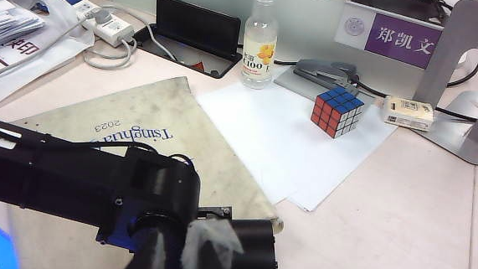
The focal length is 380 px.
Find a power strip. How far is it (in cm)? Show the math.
Pixel: (115, 29)
Edges: (94, 34), (109, 12)
Size in pixels = sqrt((109 - 94)^2 + (34 - 12)^2) = 27 px
True size ≈ 6.3 cm
Distance from the camera = focal length * true size / size in pixels = 380 * 6.3 / 27 = 88.7 cm
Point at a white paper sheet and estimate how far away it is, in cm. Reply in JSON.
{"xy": [295, 160], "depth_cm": 62.4}
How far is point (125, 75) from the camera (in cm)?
79.5
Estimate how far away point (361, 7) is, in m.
0.708
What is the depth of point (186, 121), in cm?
66.3
